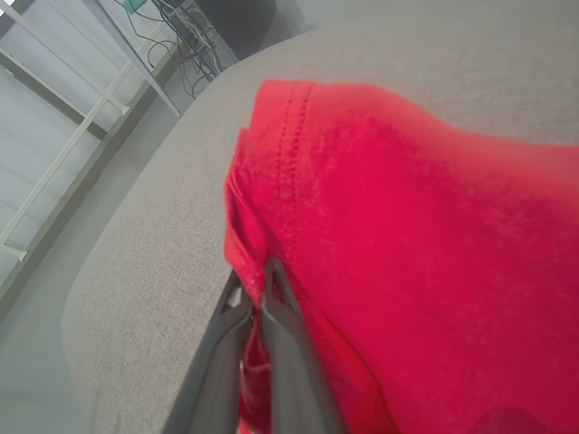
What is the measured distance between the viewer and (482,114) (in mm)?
163

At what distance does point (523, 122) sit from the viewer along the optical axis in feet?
0.486

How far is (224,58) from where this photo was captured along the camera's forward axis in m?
1.271

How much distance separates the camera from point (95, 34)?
1643mm

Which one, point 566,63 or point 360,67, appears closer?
point 566,63

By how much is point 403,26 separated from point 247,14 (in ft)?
4.171

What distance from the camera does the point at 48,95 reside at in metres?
1.524

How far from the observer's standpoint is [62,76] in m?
1.565

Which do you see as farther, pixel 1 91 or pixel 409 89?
pixel 1 91

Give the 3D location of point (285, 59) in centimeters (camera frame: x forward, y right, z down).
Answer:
(37.7, -0.6, -19.1)

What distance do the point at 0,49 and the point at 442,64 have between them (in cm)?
206.2

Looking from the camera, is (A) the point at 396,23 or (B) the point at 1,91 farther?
(B) the point at 1,91

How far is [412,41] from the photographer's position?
240mm

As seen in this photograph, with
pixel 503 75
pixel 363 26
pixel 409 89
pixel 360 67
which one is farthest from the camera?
pixel 363 26

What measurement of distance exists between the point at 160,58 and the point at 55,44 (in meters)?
0.557

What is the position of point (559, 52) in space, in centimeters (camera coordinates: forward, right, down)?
(15.9, 13.0, -8.0)

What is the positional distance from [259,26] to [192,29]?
1.114 feet

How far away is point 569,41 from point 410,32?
0.116 meters

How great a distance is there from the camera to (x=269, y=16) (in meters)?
1.387

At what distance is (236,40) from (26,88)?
1190 mm

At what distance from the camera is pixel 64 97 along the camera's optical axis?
5.192 feet

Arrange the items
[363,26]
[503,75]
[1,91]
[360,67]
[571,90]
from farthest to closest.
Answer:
1. [1,91]
2. [363,26]
3. [360,67]
4. [503,75]
5. [571,90]

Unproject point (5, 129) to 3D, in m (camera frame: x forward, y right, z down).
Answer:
(1.407, -1.492, -0.473)
